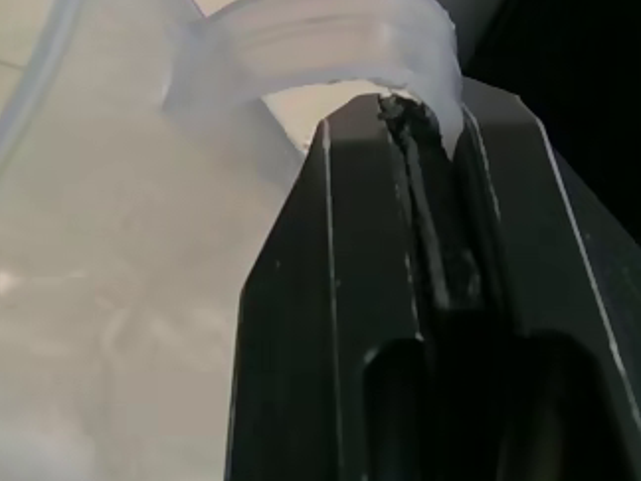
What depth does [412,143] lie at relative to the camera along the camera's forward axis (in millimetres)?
73

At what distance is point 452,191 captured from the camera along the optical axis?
6.9cm

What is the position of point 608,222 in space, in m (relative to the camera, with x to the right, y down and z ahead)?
(0.024, -0.002, 0.064)

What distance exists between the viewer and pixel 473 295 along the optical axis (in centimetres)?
6.1

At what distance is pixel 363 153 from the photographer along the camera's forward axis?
0.227 feet

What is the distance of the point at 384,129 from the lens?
73 millimetres

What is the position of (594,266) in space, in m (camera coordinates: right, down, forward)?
(0.022, 0.002, 0.061)

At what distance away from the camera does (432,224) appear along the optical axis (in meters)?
0.066

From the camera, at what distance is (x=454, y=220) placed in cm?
6.6

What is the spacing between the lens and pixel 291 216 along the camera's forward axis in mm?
66

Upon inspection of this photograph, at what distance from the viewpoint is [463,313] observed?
0.199 feet

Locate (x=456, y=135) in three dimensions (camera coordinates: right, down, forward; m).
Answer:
(0.013, -0.010, 0.073)
